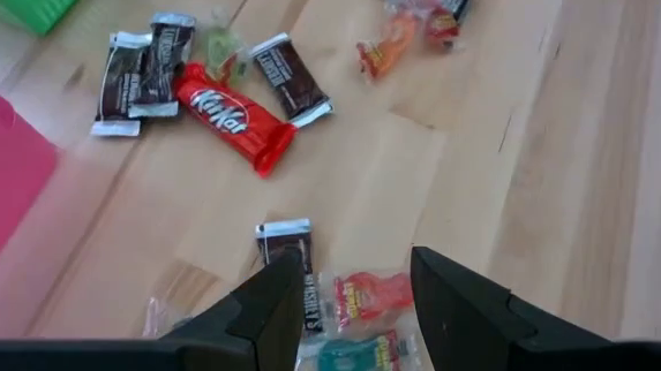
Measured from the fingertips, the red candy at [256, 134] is 5.9 inches away.
